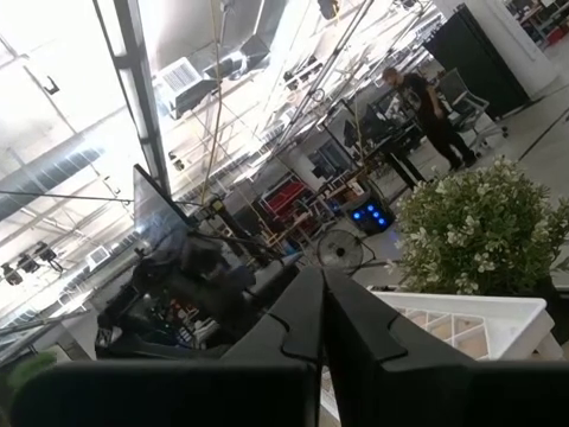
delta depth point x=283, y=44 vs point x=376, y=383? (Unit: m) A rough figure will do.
4.0 metres
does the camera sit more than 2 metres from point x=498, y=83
Yes
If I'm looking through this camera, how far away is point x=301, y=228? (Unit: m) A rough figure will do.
4.3 metres
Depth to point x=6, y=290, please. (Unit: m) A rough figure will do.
3.9 metres
